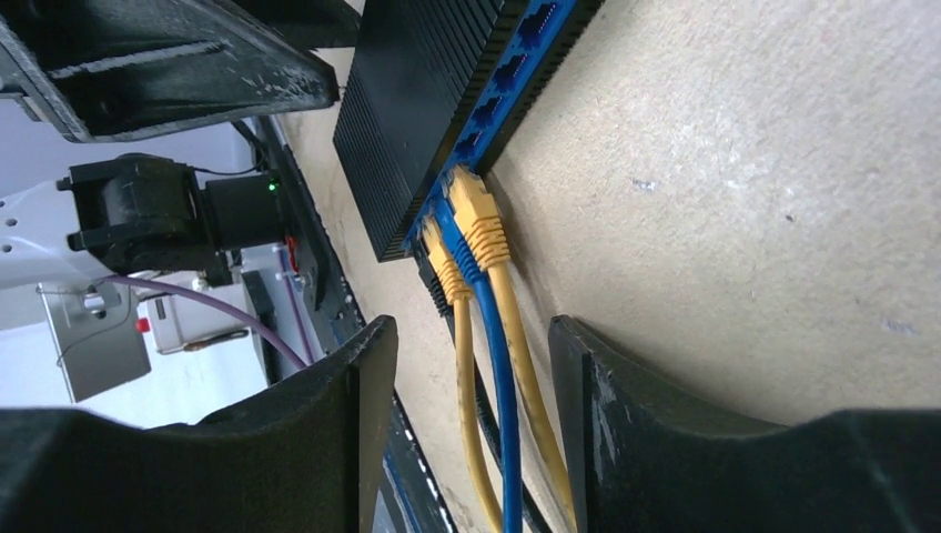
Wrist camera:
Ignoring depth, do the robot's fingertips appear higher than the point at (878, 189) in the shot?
No.

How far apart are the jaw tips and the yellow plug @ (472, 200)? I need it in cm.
Estimated at 4.9 centimetres.

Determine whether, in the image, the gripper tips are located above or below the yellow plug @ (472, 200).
The gripper tips appear below the yellow plug @ (472, 200) in the image.

